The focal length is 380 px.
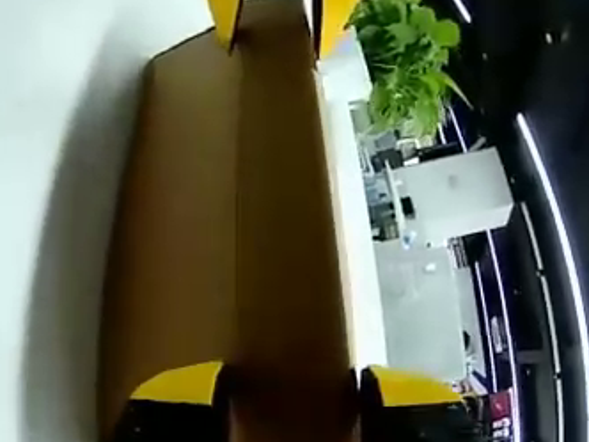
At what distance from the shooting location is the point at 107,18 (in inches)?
8.10

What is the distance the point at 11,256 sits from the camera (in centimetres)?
12.7

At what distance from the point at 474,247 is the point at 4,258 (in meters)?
6.132

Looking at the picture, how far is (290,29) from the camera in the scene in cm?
17.7

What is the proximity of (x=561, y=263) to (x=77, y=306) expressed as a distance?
4.642 meters

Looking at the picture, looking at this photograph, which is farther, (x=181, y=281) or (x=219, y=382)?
(x=181, y=281)

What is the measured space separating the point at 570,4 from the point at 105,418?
3.552 metres

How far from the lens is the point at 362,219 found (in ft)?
3.390

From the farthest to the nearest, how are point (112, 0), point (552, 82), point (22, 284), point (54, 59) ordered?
point (552, 82)
point (112, 0)
point (54, 59)
point (22, 284)

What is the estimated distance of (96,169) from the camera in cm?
18.7

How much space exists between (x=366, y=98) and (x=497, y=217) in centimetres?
521.1

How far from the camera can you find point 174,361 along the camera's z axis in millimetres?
131

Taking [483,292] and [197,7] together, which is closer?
[197,7]

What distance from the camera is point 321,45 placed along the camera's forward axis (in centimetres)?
19.3

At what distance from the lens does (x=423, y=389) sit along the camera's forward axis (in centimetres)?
9.2

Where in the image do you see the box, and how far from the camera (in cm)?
[254,231], 13.8 cm

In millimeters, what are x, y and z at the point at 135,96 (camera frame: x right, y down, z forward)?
(-108, -84, 228)

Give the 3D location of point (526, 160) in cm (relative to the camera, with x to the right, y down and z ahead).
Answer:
(288.8, -70.8, 397.9)

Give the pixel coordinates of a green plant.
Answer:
(405, 61)
